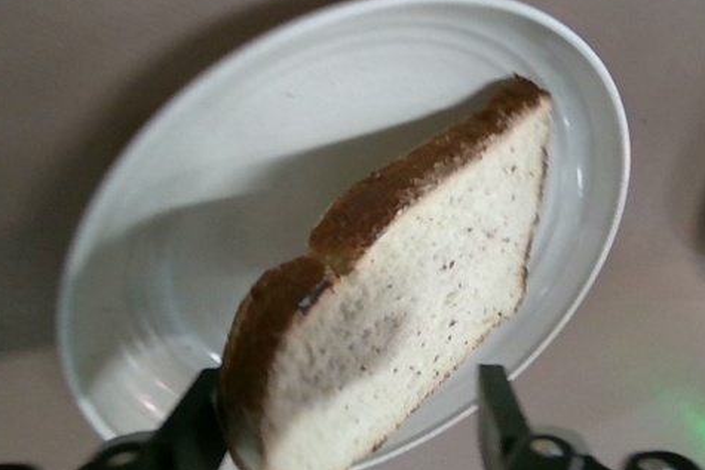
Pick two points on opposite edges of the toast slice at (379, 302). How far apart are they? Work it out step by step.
Actual span ≈ 14.0 cm
Edges: (232, 453), (550, 127)
Apparent span = √((550 - 232)² + (453 - 127)²) = 455 px
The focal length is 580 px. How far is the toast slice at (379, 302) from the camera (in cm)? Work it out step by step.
Distance from the camera = focal length · actual span / apparent span = 580 · 14.0 / 455 = 17.8 cm
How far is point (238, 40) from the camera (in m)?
0.16
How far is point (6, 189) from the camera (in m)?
0.15
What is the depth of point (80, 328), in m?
0.16
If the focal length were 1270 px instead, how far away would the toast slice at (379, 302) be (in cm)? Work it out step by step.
Distance from the camera = focal length · actual span / apparent span = 1270 · 14.0 / 455 = 39.1 cm
